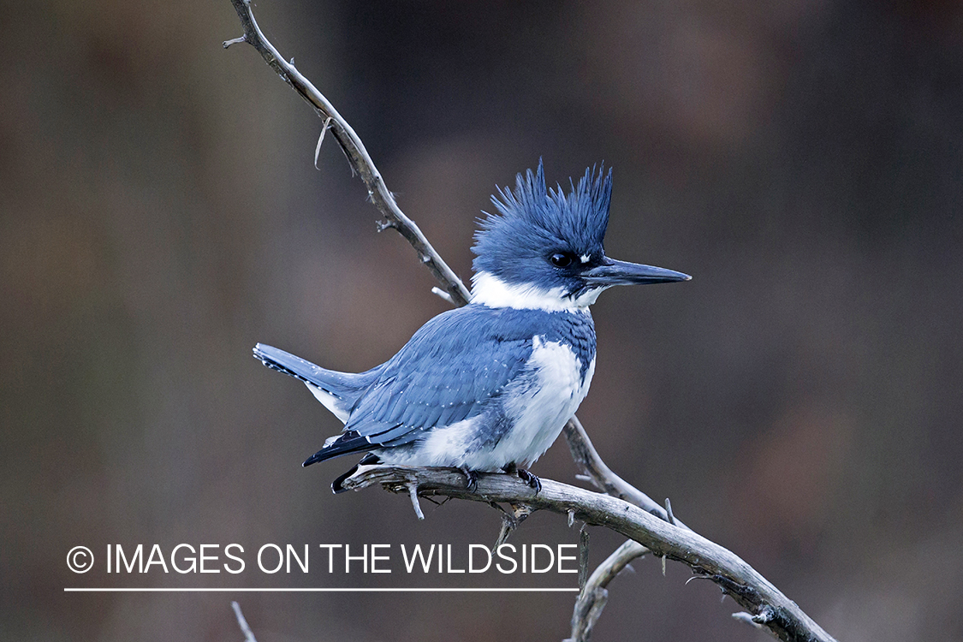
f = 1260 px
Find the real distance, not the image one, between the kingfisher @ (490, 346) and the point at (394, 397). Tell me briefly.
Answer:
~5.9 cm
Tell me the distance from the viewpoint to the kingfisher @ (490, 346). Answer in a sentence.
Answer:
The camera is 68.7 cm from the kingfisher @ (490, 346).
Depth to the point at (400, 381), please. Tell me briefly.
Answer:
About 68.9 cm.
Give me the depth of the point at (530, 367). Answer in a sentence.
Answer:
It's roughly 67.7 cm from the lens.
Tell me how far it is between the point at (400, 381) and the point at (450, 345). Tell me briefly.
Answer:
Approximately 3.4 cm.
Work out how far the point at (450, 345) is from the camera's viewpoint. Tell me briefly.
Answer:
Close to 69.0 cm.
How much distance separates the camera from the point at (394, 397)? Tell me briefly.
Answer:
68.0 cm or so.
